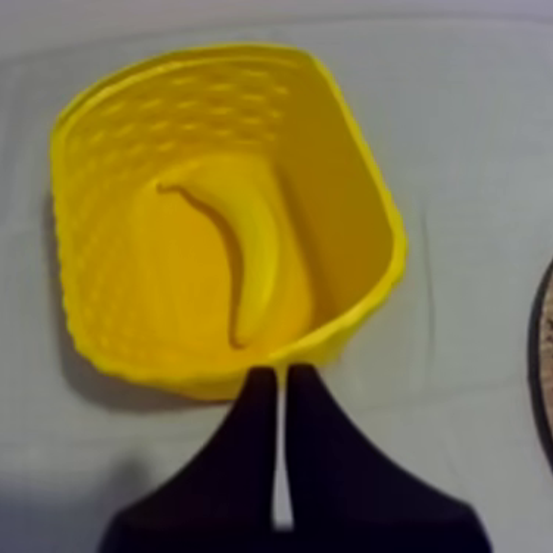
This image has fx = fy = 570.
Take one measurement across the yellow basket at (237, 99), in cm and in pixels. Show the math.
Actual span ≈ 19.4 cm
Opposite edges: (60, 276), (372, 162)
Span in the image = √((372 - 60)² + (276 - 162)²) = 332 px
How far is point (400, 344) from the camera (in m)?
0.400
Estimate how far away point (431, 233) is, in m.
0.440
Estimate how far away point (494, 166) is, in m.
0.467
